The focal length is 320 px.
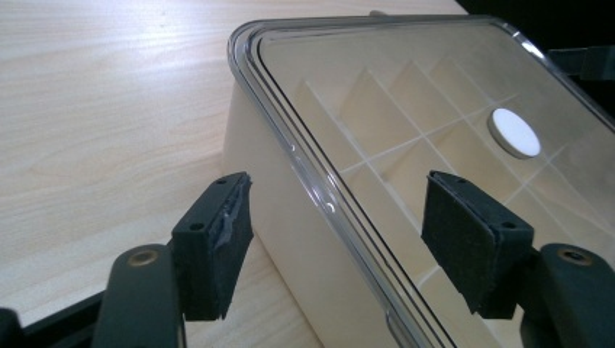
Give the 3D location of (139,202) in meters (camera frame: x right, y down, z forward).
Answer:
(-0.088, 0.015, 0.164)

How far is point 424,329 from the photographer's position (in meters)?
0.096

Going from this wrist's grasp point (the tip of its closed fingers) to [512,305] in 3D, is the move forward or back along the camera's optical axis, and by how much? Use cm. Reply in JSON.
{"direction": "back", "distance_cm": 4.3}

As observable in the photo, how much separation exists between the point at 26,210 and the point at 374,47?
211 millimetres

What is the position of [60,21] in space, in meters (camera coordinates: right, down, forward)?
(-0.162, -0.100, 0.204)

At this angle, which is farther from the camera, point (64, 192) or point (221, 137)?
point (221, 137)

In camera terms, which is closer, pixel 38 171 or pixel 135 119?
pixel 38 171

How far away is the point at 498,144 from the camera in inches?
7.24

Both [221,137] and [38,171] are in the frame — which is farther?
[221,137]

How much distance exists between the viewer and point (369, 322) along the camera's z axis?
11.7cm

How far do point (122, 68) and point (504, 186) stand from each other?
0.889ft

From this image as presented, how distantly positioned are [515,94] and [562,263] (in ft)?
0.888

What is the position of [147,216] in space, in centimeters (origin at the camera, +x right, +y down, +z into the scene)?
(-8.2, 2.2, 16.1)

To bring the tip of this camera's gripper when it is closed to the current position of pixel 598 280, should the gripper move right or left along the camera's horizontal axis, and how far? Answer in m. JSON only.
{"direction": "right", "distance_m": 0.043}

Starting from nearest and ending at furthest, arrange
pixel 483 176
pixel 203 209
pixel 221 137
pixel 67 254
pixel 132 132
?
pixel 203 209
pixel 67 254
pixel 132 132
pixel 221 137
pixel 483 176

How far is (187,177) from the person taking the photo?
0.181 meters

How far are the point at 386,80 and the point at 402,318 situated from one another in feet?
0.660

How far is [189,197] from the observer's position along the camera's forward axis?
17.5 cm

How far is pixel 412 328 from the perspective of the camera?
0.096 metres

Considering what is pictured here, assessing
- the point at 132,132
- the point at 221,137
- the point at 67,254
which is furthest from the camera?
the point at 221,137

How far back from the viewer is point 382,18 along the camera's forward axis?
20.1cm

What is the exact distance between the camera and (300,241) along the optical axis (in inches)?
5.42

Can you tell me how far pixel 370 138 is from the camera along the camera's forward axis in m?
0.235

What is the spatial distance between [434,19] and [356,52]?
8.4 cm

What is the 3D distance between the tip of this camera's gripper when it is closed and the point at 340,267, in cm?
2.9

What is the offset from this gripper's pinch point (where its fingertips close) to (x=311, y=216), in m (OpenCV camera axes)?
(-0.008, 0.009, 0.010)

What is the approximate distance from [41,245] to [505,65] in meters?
0.357
